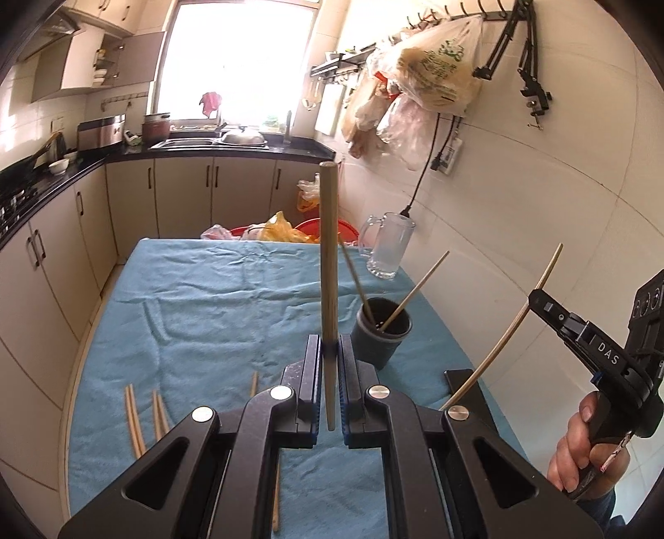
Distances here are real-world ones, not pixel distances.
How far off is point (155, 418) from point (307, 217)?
1325mm

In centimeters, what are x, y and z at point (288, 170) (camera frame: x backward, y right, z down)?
(-138.7, -24.4, -62.0)

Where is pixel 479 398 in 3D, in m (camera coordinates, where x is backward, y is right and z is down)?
(-0.363, 0.271, 0.221)

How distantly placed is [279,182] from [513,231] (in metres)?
1.275

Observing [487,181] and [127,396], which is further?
[487,181]

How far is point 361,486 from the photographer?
0.761 ft

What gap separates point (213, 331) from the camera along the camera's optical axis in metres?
0.376

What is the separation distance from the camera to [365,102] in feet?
2.816

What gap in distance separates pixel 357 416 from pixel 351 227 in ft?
3.283

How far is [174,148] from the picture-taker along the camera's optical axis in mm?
1125

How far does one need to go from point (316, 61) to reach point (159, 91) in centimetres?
121.4

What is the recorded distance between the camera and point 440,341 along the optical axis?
0.487 metres

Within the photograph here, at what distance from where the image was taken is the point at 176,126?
1.431 metres

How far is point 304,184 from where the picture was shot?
131.2 cm

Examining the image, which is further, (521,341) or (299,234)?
(299,234)

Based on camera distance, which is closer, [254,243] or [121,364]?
[121,364]

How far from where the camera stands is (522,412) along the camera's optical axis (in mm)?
399

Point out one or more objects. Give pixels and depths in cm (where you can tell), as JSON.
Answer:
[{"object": "chopstick", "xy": [328, 265]}, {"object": "window", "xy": [237, 57]}, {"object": "dark cylindrical holder", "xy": [379, 345], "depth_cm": 34.5}, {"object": "loose pale wooden chopsticks", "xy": [135, 420], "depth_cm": 21.3}, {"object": "blue-towelled worktop", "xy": [199, 297], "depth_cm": 42.6}]
